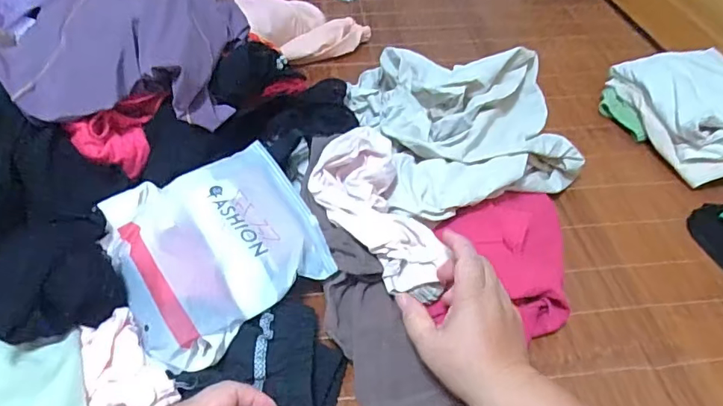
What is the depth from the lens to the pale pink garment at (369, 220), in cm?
49.3
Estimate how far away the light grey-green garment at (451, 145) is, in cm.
63.5
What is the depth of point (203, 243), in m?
0.47
